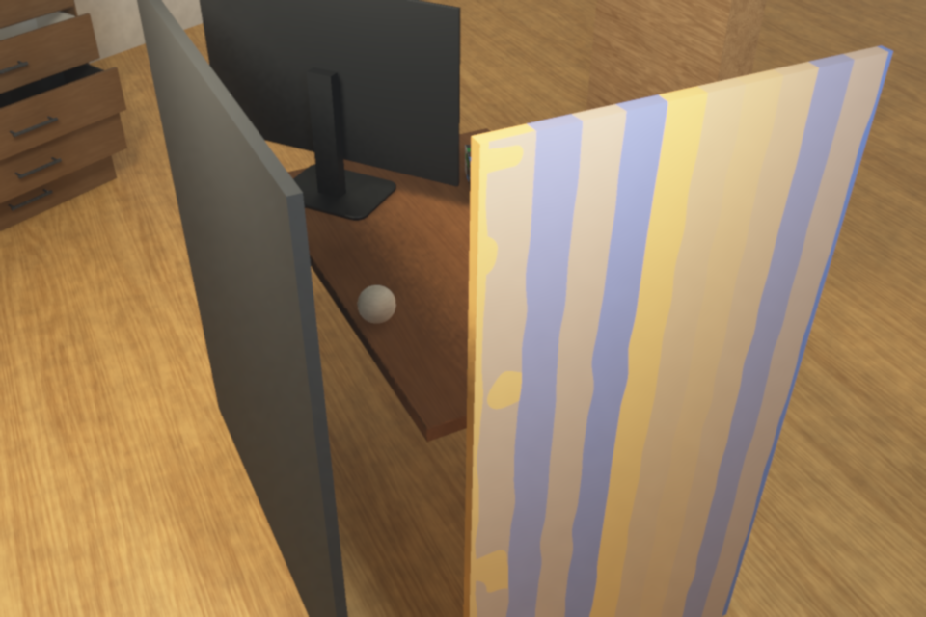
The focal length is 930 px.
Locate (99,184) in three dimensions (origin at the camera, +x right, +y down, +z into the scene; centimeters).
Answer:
(-126.7, -43.2, 325.7)

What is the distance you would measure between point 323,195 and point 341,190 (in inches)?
1.69

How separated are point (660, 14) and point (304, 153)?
53.93 inches

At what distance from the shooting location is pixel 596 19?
3.287 meters

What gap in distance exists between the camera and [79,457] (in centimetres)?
223.0

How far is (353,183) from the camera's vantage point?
2019 millimetres

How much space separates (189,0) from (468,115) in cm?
164.7

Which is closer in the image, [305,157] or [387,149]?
[387,149]

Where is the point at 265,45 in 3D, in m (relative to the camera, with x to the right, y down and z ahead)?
(-0.394, -0.525, 1.866)

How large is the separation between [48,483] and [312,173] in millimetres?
949

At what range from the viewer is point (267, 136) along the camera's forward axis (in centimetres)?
199.7

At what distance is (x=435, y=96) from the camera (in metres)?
1.760

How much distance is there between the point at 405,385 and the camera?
151.1 centimetres

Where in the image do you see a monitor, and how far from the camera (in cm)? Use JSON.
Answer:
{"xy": [345, 89], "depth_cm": 184.0}

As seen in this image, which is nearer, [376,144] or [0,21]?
[376,144]

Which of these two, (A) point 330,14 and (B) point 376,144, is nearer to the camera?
(A) point 330,14

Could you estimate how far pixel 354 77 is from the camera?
1.816m

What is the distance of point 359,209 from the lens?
1.932 metres
